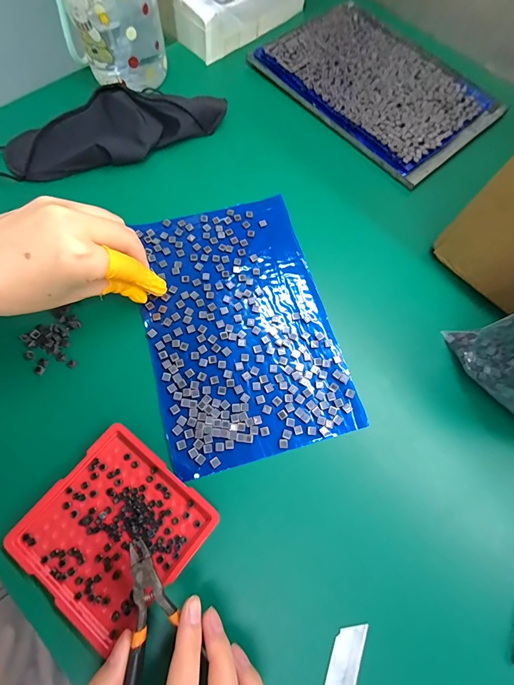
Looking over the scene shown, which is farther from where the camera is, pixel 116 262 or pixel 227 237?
pixel 227 237

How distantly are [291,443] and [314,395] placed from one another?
4.2 centimetres

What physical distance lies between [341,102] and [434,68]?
133 millimetres

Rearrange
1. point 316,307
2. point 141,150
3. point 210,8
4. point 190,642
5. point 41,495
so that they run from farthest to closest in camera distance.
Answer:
point 210,8, point 141,150, point 316,307, point 41,495, point 190,642

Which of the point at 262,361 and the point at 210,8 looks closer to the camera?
the point at 262,361

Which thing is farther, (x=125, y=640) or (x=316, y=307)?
(x=316, y=307)

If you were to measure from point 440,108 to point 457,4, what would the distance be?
177mm

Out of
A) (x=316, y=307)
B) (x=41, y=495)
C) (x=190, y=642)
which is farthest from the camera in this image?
(x=316, y=307)

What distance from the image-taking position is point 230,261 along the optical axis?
0.290 m

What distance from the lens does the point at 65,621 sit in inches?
7.38

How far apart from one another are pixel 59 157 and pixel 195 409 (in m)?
0.269

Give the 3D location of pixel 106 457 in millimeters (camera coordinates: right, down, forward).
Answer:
(-108, 82, 222)

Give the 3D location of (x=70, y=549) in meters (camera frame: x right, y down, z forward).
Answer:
(-0.123, 0.136, 0.200)

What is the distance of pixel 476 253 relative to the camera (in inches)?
10.70

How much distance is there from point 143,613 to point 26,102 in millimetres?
477

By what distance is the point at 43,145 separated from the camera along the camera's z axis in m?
0.295

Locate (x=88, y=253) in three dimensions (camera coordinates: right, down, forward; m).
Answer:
(-0.100, -0.052, 0.187)

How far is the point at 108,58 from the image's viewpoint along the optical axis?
0.320 meters

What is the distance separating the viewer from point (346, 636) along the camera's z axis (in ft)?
0.647

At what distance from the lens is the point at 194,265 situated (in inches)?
11.25

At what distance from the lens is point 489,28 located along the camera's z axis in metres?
0.424

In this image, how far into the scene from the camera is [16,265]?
0.179 m

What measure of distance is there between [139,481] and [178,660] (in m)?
0.100
